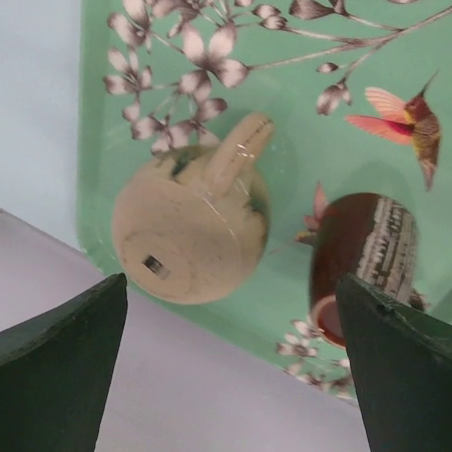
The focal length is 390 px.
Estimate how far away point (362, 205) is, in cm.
24.2
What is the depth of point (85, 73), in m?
0.28
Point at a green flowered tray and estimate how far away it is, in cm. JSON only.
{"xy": [178, 63], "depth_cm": 25.4}
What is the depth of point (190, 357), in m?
0.43
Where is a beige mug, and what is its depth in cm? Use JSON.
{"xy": [191, 210], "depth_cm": 21.5}
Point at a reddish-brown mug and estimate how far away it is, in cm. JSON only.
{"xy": [368, 236], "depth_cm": 21.8}
